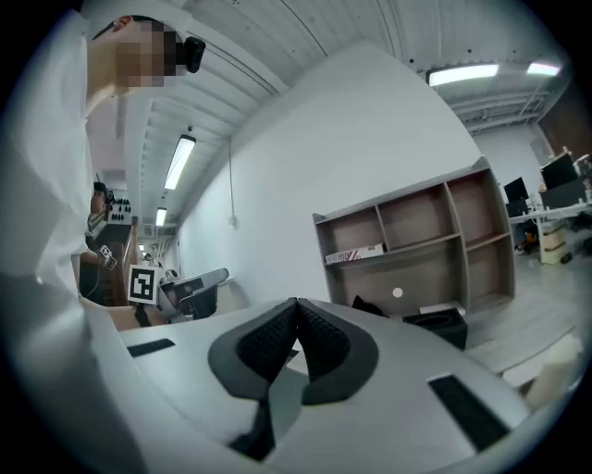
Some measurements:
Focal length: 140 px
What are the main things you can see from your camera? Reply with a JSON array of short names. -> ["gripper fingers", "shelf unit", "person", "black-and-white square marker", "ceiling lights", "white wall", "computer monitors", "desk"]
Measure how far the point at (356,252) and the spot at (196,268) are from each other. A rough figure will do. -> 2989 millimeters
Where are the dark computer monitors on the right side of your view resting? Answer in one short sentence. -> The monitors are on a desk.
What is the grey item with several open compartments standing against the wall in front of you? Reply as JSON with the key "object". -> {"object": "shelf unit"}
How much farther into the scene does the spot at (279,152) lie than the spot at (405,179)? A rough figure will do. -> 503 millimeters
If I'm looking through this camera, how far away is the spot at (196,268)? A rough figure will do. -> 2407 millimeters
